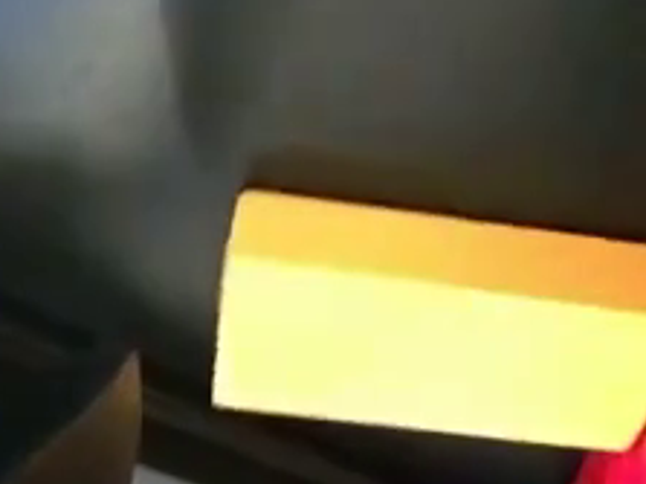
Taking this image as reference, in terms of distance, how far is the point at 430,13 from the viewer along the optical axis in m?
0.118

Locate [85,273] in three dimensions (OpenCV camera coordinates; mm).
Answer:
(-37, 5, 148)

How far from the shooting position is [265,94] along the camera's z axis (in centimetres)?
12.7

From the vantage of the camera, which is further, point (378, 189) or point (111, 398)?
point (378, 189)

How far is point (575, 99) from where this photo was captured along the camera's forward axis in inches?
4.96

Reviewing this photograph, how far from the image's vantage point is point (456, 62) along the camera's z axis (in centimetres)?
12.3

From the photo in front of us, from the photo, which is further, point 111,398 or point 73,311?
point 73,311

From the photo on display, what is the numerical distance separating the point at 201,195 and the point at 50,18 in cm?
3.4

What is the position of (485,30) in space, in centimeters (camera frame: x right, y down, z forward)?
(2.1, -2.7, 12.0)

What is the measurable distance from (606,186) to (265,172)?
5.0 centimetres

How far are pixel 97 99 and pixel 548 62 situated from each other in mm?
60

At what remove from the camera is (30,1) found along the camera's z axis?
0.117 metres

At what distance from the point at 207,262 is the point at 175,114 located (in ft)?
0.093

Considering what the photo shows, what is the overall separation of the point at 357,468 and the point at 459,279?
0.060 metres

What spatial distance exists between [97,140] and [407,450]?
0.077 meters

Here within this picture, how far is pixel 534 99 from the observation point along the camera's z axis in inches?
4.97

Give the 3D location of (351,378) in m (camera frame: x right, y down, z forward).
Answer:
(0.004, 0.018, 0.128)

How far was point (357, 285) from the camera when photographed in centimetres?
11.8

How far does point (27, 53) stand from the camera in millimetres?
122

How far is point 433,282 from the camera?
11.8 centimetres
